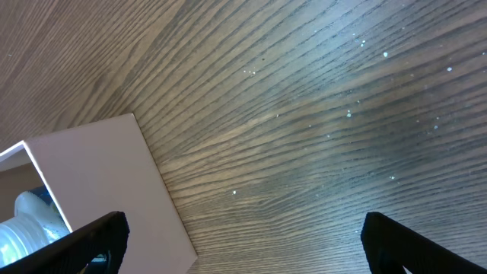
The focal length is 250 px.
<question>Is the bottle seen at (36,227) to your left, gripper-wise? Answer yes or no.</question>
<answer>Yes</answer>
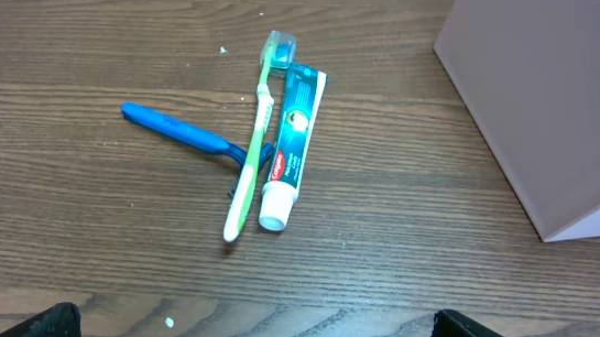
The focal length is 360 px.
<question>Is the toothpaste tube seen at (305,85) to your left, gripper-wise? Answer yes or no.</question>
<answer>No</answer>
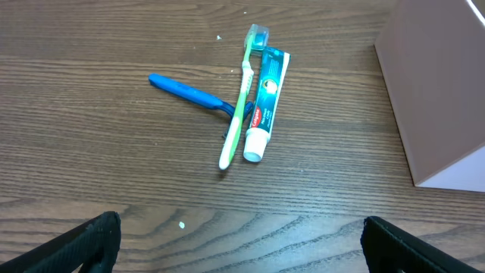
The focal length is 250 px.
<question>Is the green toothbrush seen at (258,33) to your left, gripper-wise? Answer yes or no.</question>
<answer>No</answer>
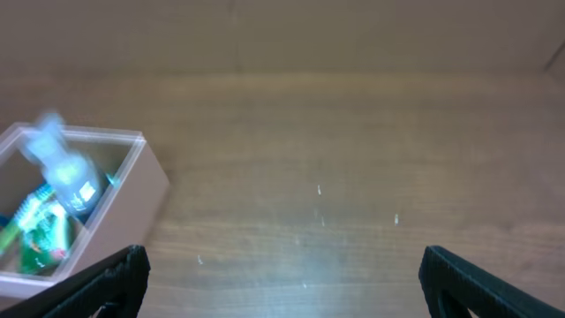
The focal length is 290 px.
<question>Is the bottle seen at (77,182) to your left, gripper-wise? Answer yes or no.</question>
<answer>Yes</answer>
